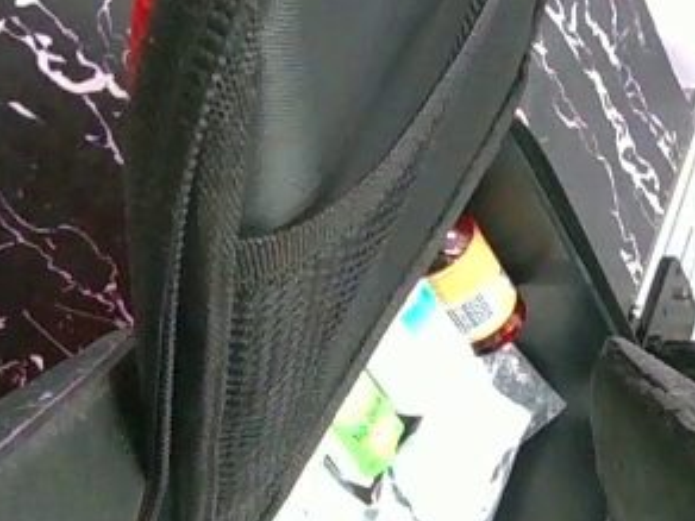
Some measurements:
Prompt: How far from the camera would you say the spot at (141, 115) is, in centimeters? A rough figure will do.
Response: 9

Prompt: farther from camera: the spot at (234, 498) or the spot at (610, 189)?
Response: spot at (610, 189)

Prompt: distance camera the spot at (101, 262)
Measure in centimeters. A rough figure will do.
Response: 34

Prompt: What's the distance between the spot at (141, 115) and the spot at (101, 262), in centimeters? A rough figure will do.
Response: 26

